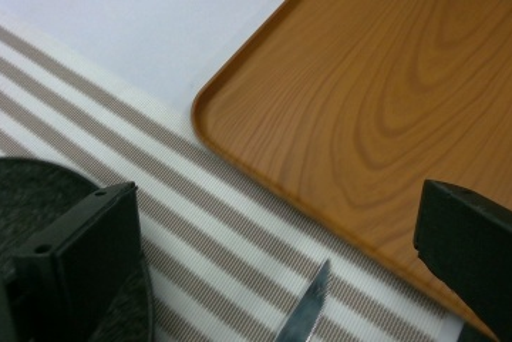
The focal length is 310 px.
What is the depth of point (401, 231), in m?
0.182
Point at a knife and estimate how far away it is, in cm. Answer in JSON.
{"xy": [302, 319], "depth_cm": 16.9}
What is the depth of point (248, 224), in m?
0.193
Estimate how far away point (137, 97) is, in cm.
23.6
